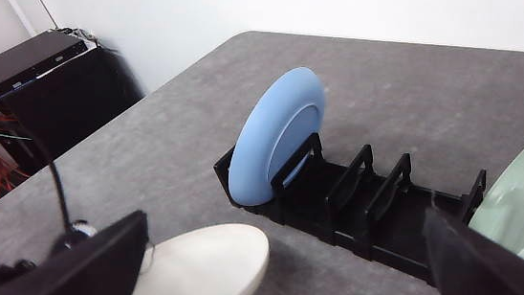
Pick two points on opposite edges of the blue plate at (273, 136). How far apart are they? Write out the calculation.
True size ≈ 19.0 cm
Edge pixels: (230, 199), (317, 75)
Size in pixels = √((317 − 230)² + (199 − 75)²) = 151 px
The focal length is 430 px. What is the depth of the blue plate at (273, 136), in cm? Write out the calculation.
Distance from the camera = focal length × true size / size in pixels = 430 × 19.0 / 151 = 54.1 cm
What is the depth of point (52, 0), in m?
1.87
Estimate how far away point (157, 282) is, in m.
0.45
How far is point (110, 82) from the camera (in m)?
1.82
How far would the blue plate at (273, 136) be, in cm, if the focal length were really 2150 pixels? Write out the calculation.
Distance from the camera = focal length × true size / size in pixels = 2150 × 19.0 / 151 = 270.5 cm
